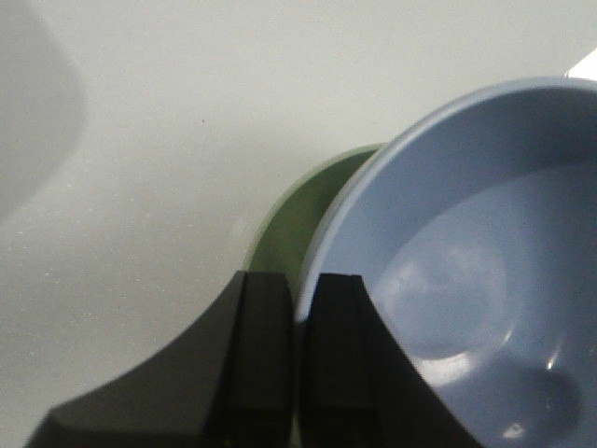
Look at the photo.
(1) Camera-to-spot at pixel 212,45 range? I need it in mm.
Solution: Approx. 230 mm.
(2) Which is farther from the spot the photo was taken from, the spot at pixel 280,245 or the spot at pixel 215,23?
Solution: The spot at pixel 215,23.
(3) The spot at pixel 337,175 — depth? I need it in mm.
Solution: Approx. 219 mm.
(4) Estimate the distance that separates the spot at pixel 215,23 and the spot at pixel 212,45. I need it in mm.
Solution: Approx. 11 mm.
